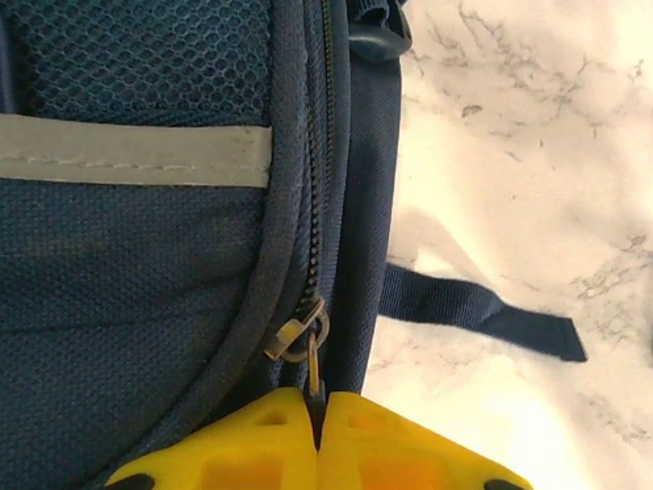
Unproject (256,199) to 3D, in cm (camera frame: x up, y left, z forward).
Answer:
(0.8, 1.2, 8.9)

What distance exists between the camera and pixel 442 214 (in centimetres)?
25.1

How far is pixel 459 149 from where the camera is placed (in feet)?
0.867

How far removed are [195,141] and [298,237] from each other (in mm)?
24

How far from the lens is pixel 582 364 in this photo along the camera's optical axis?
0.267 metres

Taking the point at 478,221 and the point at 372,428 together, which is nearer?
the point at 372,428

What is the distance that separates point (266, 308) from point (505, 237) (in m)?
0.203

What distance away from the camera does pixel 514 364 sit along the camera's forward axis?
249 millimetres

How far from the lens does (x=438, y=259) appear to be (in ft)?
0.801

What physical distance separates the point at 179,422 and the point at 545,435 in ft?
0.723

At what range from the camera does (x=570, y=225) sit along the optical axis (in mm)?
285

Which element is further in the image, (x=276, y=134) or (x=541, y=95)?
(x=541, y=95)

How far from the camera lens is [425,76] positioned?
10.46 inches

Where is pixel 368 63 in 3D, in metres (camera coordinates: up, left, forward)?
(0.057, -0.013, 0.164)

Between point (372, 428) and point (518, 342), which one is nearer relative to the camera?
point (372, 428)

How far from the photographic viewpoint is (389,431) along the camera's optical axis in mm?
76

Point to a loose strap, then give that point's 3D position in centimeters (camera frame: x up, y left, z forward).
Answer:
(480,313), at (-3.2, -7.1, 24.0)
